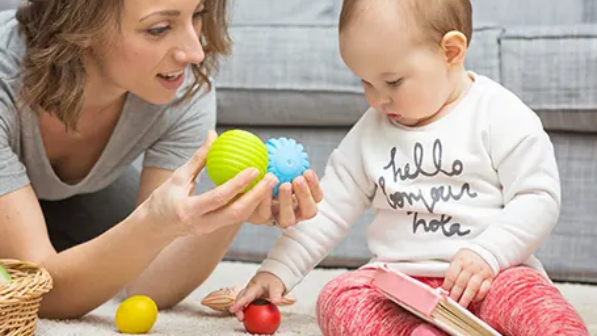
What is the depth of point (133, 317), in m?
1.290
